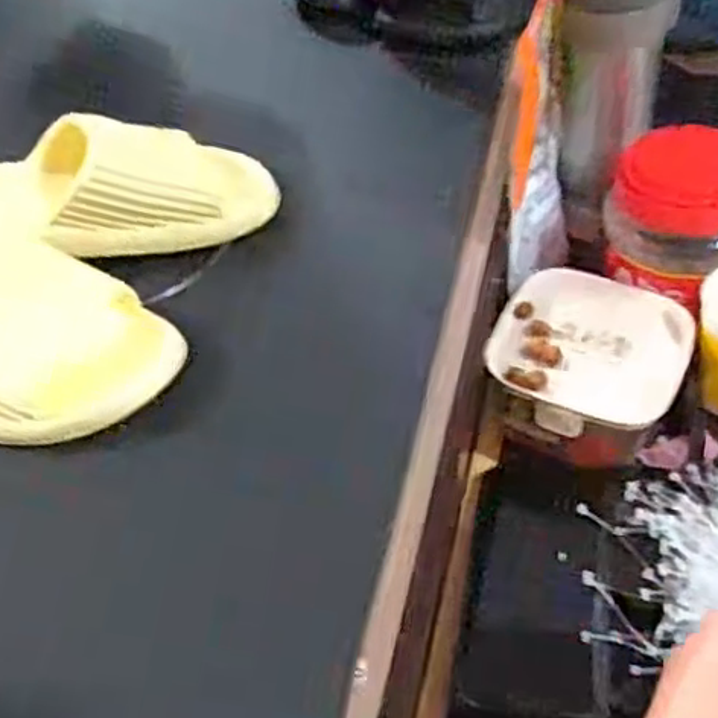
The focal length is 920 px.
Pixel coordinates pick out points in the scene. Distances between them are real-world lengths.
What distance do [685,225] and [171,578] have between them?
1.211ft

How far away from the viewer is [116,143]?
1.782 feet

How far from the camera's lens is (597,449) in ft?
1.896

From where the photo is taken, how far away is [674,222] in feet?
1.867

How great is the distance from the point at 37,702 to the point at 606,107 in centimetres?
48.3

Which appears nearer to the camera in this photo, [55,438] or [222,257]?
[55,438]

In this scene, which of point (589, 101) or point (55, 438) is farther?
point (589, 101)

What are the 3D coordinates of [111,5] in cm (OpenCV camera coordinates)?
(-25.4, -36.4, 95.0)

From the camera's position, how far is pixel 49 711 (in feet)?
1.381

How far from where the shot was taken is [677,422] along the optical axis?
1.847 ft

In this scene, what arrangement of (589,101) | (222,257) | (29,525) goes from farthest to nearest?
(589,101), (222,257), (29,525)

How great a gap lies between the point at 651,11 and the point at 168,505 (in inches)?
16.26

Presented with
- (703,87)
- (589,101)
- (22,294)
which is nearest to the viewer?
(22,294)

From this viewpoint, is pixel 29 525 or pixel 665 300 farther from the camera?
pixel 665 300

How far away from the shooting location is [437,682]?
1.543 ft

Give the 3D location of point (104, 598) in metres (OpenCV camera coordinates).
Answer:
(-0.122, 0.115, 0.444)

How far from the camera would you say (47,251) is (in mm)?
520

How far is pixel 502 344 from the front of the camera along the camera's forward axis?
0.551 meters

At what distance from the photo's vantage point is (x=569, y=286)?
579mm

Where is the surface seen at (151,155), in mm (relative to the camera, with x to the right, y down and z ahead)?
(-124, -122, 552)

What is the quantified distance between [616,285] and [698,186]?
78 millimetres

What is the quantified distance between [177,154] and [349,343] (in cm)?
16.8

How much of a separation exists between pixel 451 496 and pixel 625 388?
11.9 centimetres
